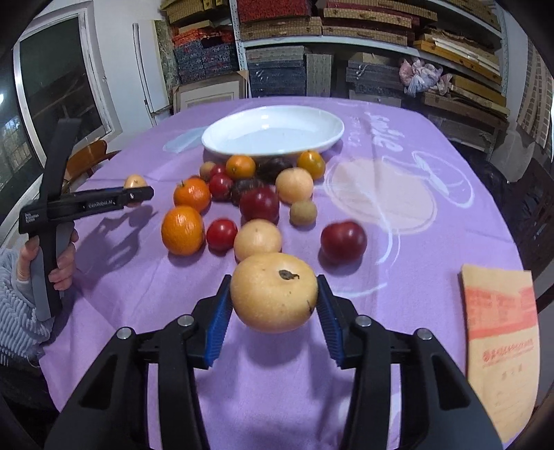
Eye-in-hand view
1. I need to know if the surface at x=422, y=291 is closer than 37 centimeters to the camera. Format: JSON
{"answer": true}
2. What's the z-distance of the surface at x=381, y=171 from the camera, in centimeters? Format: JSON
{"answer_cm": 28.4}
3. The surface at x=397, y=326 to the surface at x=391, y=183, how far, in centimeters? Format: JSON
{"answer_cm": 20.1}
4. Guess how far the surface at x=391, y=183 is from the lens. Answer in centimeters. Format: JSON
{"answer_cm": 26.2}
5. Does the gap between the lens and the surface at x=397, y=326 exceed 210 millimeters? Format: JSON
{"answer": false}
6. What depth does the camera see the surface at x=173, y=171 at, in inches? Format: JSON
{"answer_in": 13.5}
